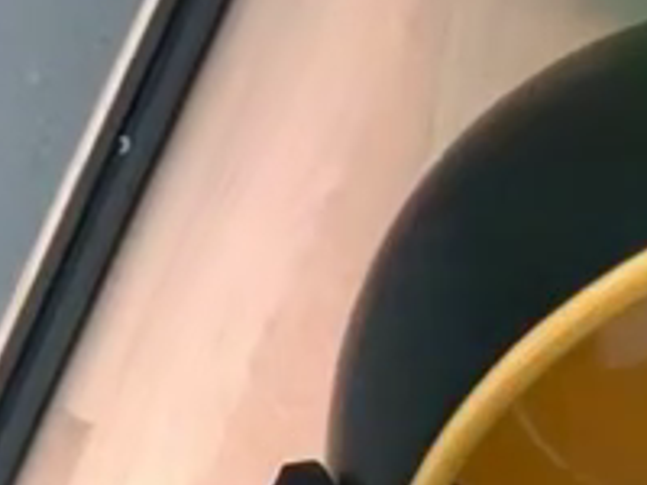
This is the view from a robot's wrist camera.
Pick the farther one: pixel 613,444 or pixel 176,140. Answer in a sentence.
Of the two, pixel 613,444 and pixel 176,140, the farther is pixel 176,140.
What's the depth to pixel 583,179? Answer in a sentence.
The distance from the camera to pixel 583,179 comes out to 0.093 m.
I'm trying to tell which is farther from the camera, pixel 435,350 or pixel 166,250. Answer in a sentence.
Ranking pixel 435,350 and pixel 166,250 by depth, the farther comes out as pixel 166,250.
Let me know the depth of pixel 548,244. Answer in a sentence.
In camera coordinates, pixel 548,244 has a depth of 0.089 m.
what is distance of pixel 515,198 to the camera
Answer in a sentence.
In this image, the depth of pixel 515,198 is roughly 0.098 m.
Let me check the distance from pixel 548,244 to pixel 435,350. Answer in a sentence.
Pixel 548,244 and pixel 435,350 are 0.013 m apart.
How far is pixel 583,179 located from pixel 613,444? Answer in a sentence.
Taking depth into account, pixel 583,179 and pixel 613,444 are 0.081 m apart.
